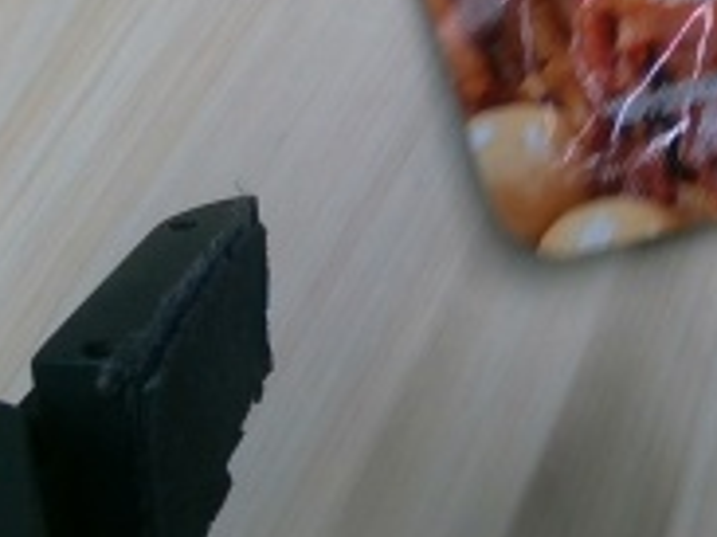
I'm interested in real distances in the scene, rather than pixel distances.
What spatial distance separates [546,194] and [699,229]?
1.10 inches

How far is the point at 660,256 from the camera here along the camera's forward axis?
0.139m

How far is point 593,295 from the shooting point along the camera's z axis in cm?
13.9

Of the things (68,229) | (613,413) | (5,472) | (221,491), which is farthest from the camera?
(68,229)

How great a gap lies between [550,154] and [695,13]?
0.120ft

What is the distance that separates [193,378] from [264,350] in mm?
24

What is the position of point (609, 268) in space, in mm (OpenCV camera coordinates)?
(42, 0, 140)

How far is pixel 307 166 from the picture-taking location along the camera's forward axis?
0.154 metres

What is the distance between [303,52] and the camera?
0.162 meters

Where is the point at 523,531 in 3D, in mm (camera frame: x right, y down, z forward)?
(25, 40, 130)

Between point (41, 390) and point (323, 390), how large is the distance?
0.240ft

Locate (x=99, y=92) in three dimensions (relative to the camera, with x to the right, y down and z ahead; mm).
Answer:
(-48, -33, 165)

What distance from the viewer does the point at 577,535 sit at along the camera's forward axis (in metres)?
0.128

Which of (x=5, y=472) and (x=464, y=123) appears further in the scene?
(x=464, y=123)

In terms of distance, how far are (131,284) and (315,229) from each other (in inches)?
2.75

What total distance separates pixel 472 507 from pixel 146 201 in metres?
0.077

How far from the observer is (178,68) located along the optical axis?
6.46 inches

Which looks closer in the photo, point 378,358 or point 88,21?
point 378,358

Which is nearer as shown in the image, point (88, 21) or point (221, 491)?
point (221, 491)

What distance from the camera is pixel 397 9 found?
162 mm

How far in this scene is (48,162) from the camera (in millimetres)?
161

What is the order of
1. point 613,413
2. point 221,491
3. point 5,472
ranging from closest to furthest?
1. point 5,472
2. point 221,491
3. point 613,413

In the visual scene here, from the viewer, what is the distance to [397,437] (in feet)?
0.449
